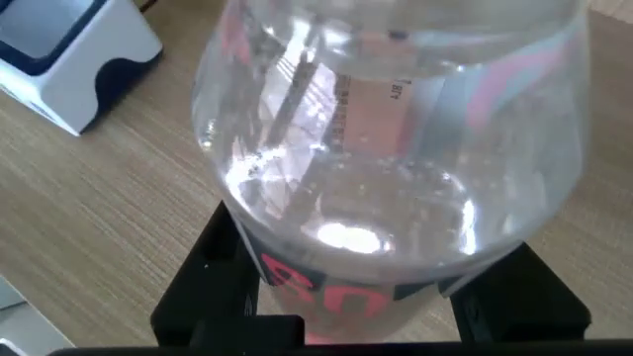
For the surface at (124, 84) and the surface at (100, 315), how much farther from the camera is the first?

The depth of the surface at (124, 84) exceeds that of the surface at (100, 315) by 9 cm.

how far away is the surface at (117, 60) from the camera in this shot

The camera is separated from the surface at (117, 60) by 29 cm.

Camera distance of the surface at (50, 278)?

The z-distance from the camera to the surface at (50, 278) is 23 cm.

